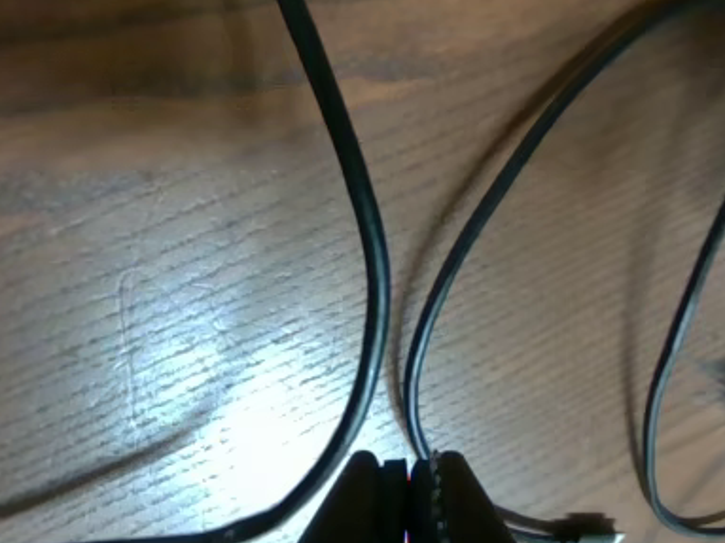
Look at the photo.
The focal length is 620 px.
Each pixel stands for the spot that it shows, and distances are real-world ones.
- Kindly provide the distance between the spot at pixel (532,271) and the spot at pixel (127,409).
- 12.2 centimeters
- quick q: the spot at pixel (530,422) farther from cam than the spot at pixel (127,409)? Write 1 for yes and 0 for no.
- 1
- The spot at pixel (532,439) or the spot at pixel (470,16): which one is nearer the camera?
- The spot at pixel (470,16)
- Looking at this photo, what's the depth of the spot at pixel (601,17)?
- 17.0 centimeters
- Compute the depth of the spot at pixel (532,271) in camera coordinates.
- 19.0 centimeters
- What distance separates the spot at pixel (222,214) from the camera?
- 15.3 centimeters
